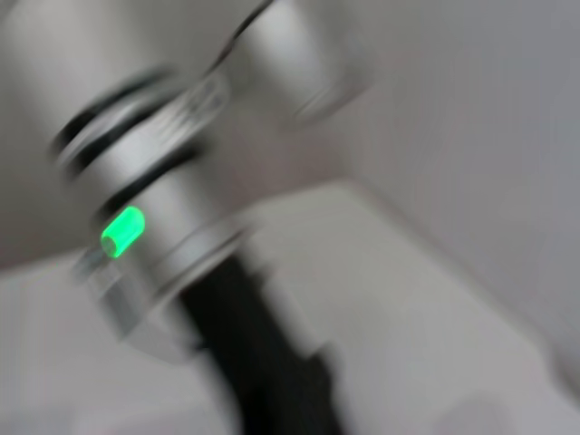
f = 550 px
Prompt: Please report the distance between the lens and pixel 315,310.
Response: It's 60.1 cm away.

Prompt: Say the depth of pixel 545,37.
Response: Roughly 42.1 cm.

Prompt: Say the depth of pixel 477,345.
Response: Approximately 53.8 cm.

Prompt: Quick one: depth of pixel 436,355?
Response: Around 53.2 cm.

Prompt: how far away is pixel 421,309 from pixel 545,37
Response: 29.4 cm or so.

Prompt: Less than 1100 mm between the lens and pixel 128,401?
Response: yes

